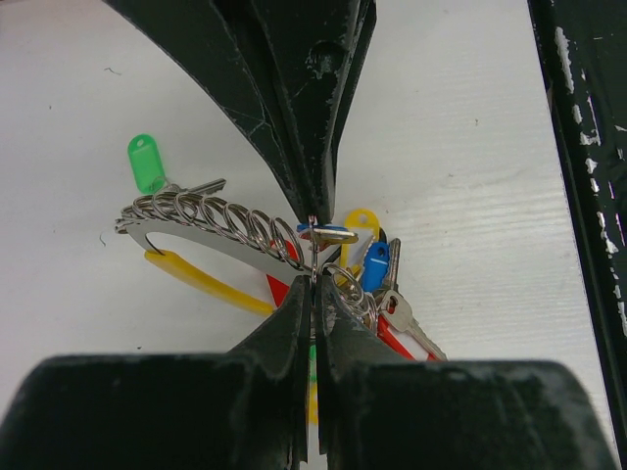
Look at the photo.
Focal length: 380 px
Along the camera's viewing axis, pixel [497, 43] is 0.249 metres out.
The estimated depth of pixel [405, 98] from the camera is 0.252 metres.
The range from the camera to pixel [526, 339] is 0.212 metres.
